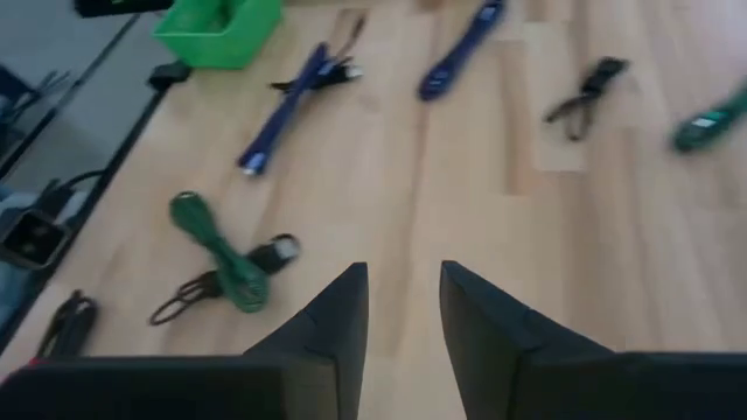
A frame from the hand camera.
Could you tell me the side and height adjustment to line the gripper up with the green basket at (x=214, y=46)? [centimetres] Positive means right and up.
[-19.4, 8.3]
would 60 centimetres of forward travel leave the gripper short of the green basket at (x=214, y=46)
no
